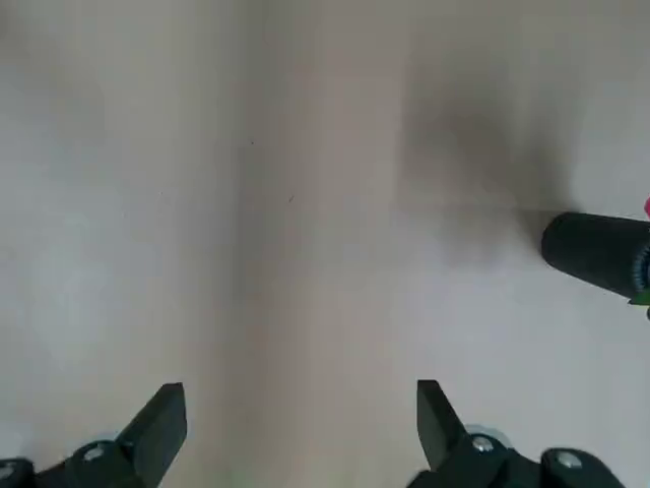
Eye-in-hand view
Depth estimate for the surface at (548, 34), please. Depth: 0.577 meters.
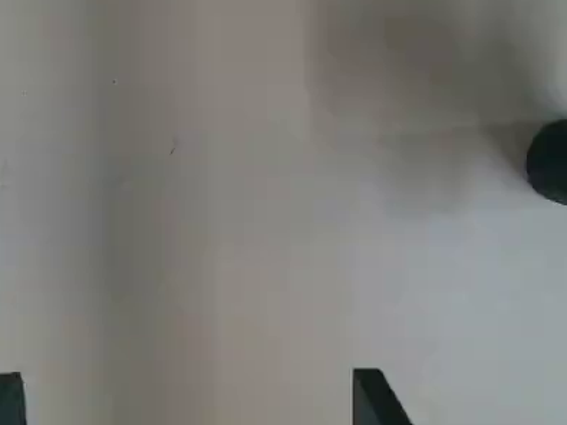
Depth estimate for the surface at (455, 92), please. Depth: 0.646 meters.
